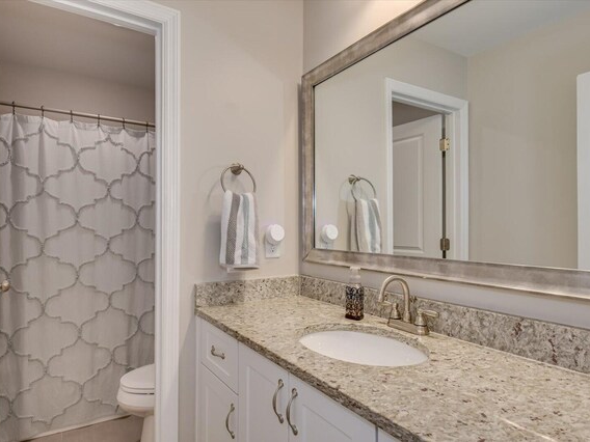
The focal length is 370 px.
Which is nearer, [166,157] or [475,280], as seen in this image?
[475,280]

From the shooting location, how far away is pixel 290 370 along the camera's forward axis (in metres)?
0.90

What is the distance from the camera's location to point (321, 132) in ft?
5.74

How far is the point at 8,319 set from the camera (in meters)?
2.14

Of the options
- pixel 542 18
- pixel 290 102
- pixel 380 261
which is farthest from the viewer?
pixel 290 102

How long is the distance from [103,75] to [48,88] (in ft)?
1.24

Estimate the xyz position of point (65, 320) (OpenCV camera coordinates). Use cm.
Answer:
(-142, 62, 229)

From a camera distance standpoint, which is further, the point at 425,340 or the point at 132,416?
the point at 132,416

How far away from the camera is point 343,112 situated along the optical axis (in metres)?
1.63

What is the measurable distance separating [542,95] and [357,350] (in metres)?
0.91

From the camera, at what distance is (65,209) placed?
2303mm

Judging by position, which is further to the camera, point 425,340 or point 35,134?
point 35,134

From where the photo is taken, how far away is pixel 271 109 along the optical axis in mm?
1778

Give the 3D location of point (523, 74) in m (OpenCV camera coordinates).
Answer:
(0.62, -0.40, 1.01)

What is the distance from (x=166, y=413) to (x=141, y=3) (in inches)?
64.9

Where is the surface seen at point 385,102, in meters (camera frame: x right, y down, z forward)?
(0.35, -0.46, 1.44)

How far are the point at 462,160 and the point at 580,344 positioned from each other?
0.58 meters

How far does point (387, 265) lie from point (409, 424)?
82 centimetres

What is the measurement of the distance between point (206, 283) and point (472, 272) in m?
1.03

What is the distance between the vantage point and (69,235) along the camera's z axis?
90.9 inches

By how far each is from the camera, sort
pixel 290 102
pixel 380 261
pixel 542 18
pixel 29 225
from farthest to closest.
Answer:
pixel 29 225 > pixel 290 102 > pixel 380 261 > pixel 542 18

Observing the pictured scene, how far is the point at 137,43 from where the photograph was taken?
2302 millimetres

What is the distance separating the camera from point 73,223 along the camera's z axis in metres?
2.32
